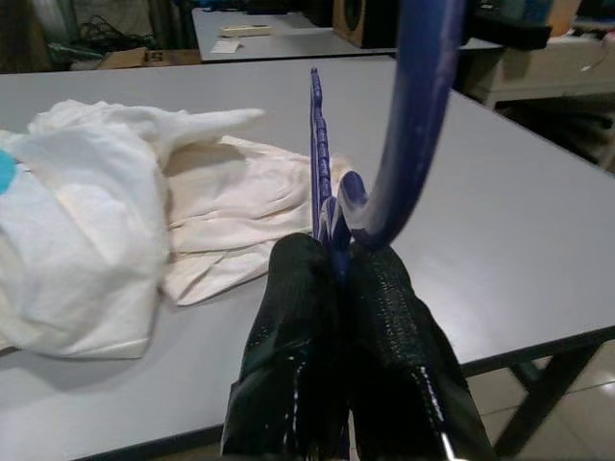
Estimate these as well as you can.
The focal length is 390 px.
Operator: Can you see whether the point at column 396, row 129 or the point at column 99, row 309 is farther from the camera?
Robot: point at column 99, row 309
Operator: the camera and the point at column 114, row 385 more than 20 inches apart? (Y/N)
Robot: N
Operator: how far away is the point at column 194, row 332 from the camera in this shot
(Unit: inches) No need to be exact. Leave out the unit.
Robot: 9
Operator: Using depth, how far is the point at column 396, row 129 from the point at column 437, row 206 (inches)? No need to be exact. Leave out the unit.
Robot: 13
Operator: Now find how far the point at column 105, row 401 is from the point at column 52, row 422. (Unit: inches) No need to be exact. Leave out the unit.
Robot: 1
